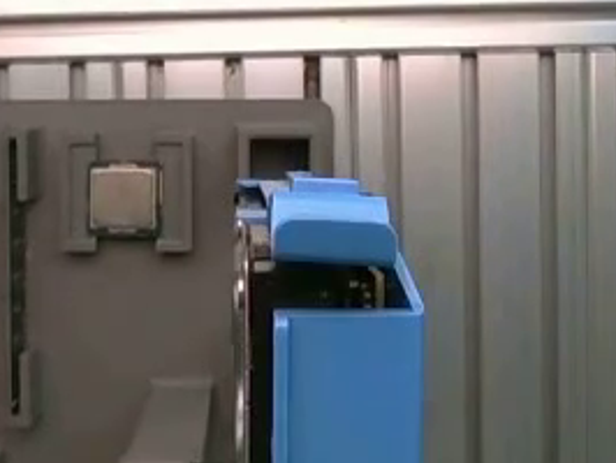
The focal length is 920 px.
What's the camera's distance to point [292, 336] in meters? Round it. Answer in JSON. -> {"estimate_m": 0.12}
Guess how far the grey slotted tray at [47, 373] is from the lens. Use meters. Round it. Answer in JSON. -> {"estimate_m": 0.47}
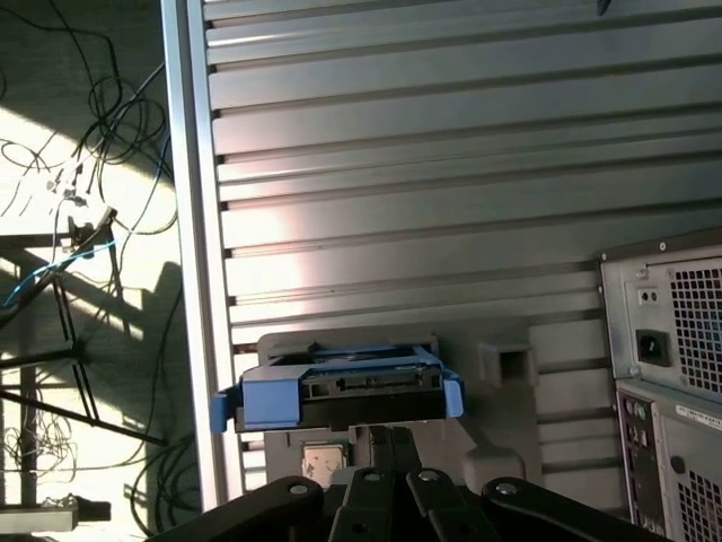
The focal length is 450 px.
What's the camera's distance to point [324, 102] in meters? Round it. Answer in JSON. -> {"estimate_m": 0.37}
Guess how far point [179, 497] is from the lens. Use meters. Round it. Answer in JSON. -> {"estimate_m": 1.20}
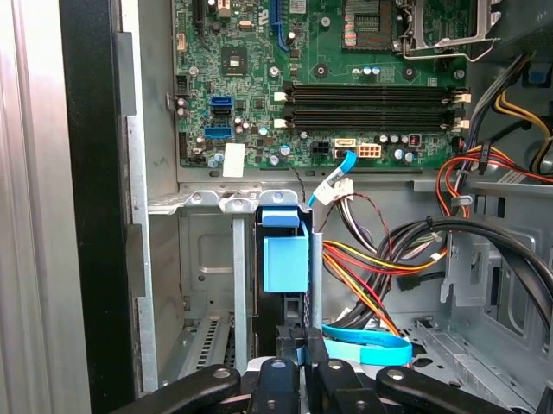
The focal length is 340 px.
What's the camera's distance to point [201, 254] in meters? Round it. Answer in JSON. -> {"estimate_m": 0.31}
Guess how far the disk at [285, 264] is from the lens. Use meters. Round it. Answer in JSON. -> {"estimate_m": 0.16}
